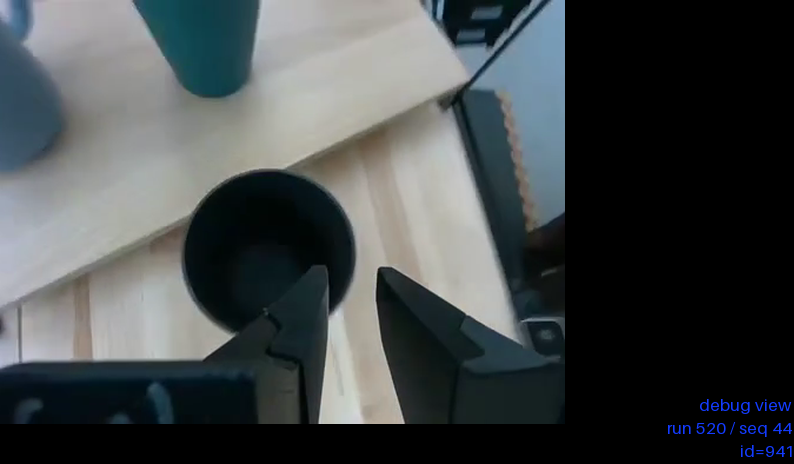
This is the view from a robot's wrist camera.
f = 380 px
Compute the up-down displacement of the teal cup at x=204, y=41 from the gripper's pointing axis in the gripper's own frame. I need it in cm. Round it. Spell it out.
Up by seven centimetres.
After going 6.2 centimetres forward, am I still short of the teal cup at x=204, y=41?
Yes.
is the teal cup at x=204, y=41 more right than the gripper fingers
No.
